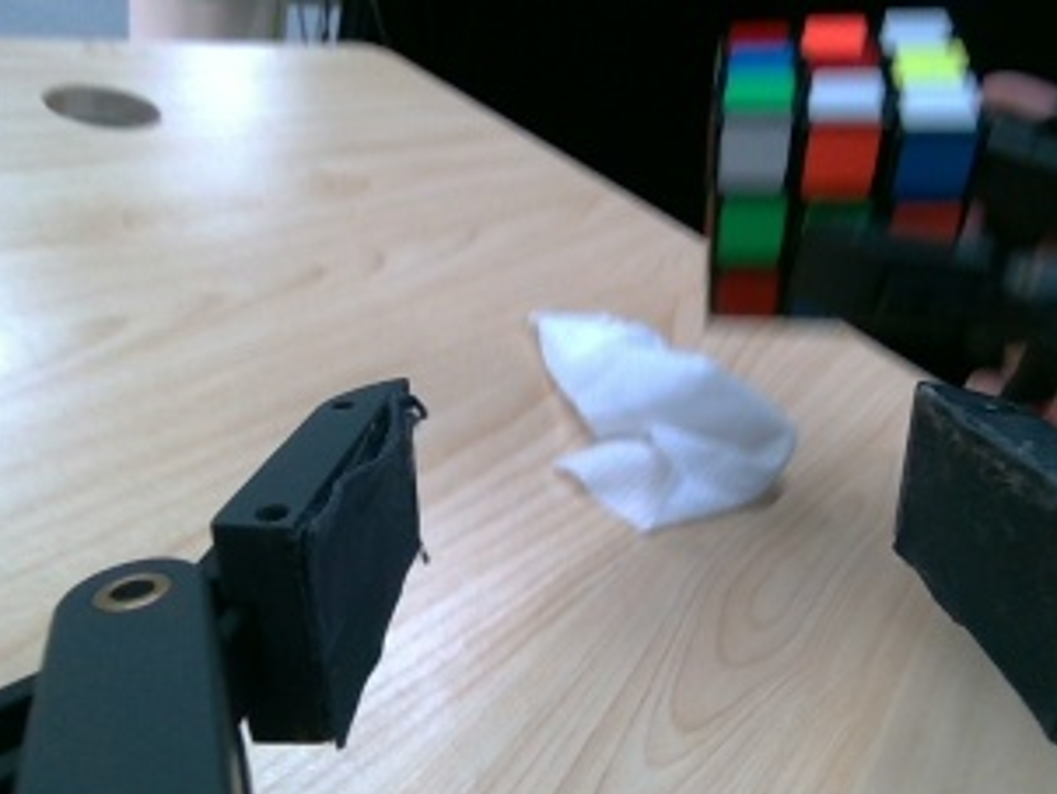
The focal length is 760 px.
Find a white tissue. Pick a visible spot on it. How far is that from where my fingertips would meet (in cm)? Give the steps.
Where the fingertips would meet: pixel (651, 433), depth ~ 11.2 cm
White tissue: pixel (684, 459), depth ~ 28.5 cm
Ahead = object depth - fingertip depth = 28.5 - 11.2 = 17.3 cm
Right of the fingertips ~ 2.8 cm
Down from the fingertips ~ 1.3 cm
Total distance = sqrt(ahead**2 + right**2 + down**2) = sqrt(17.3**2 + 2.8**2 + 1.3**2) = 17.6 cm
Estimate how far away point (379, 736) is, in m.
0.18
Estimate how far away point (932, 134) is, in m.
0.15
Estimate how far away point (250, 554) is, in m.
0.07
